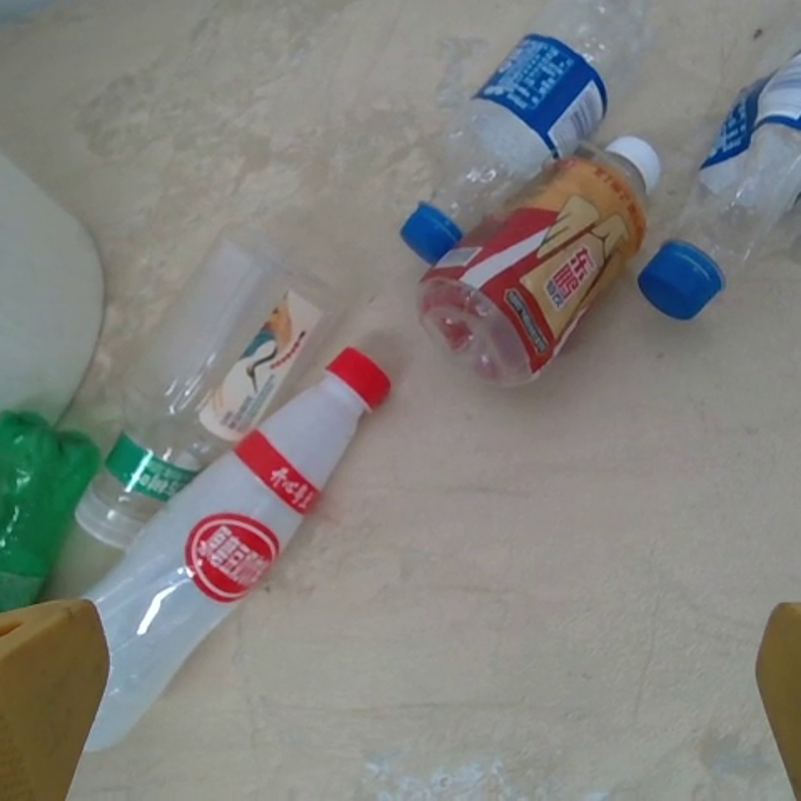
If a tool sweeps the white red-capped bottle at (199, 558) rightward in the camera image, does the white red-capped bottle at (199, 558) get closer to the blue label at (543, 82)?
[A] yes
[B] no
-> [A] yes
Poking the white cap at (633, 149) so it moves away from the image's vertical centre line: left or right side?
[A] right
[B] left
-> [B] left
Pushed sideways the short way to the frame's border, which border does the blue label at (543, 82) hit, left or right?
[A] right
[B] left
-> [A] right
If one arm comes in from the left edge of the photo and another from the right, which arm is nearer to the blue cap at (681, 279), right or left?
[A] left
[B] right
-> [B] right
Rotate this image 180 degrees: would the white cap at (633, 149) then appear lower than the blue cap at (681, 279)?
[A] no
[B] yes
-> [B] yes
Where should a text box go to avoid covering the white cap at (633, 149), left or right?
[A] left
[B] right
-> [A] left
